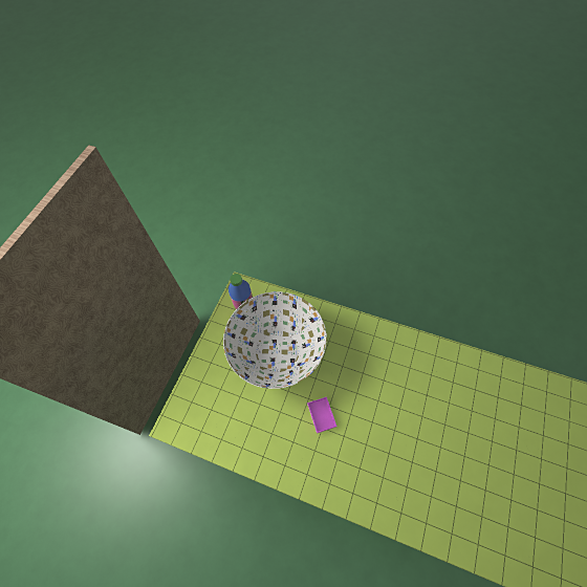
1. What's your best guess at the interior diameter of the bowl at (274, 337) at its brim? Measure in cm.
25.4
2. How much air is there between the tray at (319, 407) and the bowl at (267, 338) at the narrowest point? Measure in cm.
7.7
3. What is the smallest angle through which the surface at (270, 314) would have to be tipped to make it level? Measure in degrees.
53
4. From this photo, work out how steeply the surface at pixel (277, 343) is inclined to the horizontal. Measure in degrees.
0
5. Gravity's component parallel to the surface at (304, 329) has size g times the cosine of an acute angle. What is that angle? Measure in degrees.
37
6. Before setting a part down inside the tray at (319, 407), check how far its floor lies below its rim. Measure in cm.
0.8
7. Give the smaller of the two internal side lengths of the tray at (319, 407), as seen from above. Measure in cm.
4.7
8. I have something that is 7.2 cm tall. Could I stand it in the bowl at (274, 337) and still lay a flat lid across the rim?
yes
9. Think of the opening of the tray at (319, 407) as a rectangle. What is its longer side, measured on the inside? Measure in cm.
7.1
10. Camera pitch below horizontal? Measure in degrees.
62
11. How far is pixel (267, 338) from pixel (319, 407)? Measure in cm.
23.3
